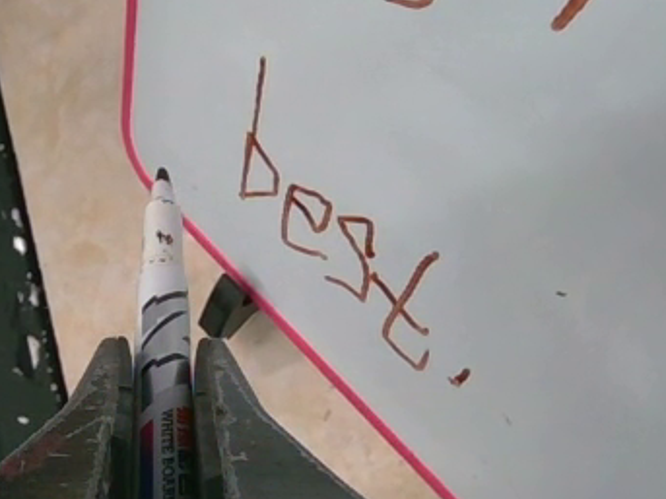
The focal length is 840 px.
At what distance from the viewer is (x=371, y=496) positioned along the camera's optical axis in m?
0.35

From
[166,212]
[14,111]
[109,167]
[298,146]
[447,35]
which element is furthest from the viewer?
[14,111]

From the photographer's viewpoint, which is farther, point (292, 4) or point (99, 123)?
point (99, 123)

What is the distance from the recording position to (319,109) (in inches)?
11.10

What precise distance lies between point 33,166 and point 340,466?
23.8 centimetres

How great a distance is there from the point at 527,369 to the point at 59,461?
198 mm

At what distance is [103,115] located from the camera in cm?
44.7

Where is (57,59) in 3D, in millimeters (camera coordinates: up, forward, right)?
(110, 467, -159)

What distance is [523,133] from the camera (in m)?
0.23

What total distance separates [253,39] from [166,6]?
0.05 metres

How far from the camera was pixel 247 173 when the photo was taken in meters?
0.33

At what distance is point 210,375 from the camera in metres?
0.12

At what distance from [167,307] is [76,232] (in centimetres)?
30.3

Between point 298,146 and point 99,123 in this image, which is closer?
point 298,146

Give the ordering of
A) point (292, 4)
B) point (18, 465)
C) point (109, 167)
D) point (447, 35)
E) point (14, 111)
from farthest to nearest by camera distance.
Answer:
point (14, 111) → point (109, 167) → point (292, 4) → point (447, 35) → point (18, 465)

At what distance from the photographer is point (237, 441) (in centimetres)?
9.5

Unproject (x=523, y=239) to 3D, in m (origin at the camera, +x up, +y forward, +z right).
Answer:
(0.003, 0.245, 0.052)

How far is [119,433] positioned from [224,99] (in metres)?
0.23

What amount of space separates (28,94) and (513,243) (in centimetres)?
32.8

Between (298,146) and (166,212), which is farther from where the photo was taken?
(298,146)

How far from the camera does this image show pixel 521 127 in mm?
229

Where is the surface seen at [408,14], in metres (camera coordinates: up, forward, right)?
(0.065, 0.239, 0.020)

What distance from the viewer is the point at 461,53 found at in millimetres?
232
